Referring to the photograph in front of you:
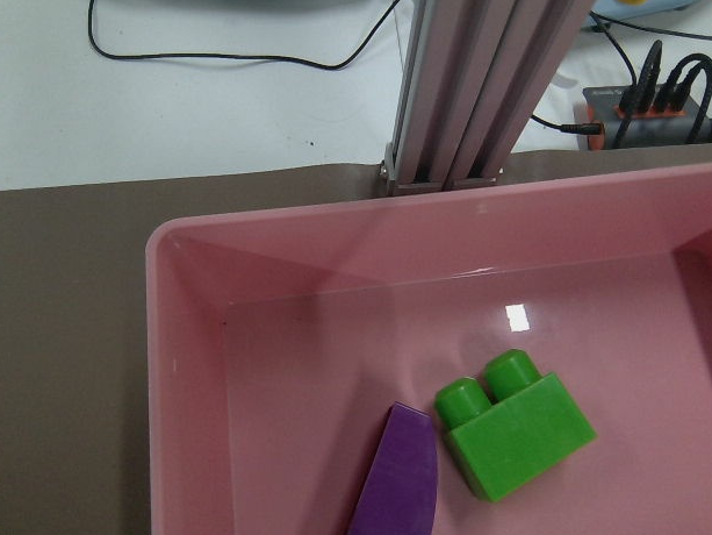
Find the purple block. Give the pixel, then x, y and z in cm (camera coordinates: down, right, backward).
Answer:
(395, 485), at (10.5, 1.9, -26.0)

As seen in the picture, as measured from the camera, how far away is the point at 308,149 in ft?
1.579

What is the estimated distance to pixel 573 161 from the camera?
1.171ft

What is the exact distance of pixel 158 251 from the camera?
22.4 centimetres

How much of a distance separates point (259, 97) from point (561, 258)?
31.2cm

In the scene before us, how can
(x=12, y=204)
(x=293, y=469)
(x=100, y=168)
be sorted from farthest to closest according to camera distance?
(x=100, y=168)
(x=12, y=204)
(x=293, y=469)

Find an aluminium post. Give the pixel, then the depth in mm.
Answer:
(484, 83), 241 mm

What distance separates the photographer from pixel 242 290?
0.302 m

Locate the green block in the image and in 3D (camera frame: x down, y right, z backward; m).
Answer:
(516,437), at (0.085, 0.080, -0.268)

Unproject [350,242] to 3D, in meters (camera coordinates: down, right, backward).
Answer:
(-0.012, -0.003, -0.263)

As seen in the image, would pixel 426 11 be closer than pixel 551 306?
Yes

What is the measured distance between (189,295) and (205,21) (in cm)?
36.9

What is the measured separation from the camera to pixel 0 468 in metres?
0.289

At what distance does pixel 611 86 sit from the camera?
1.671 feet

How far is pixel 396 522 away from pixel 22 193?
0.298 meters

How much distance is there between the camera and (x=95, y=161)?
0.471 meters

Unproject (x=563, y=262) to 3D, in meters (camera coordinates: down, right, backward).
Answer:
(-0.003, 0.127, -0.330)

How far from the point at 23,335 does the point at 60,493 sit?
0.093m

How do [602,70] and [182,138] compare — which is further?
[602,70]

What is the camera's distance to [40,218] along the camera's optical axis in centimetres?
33.7
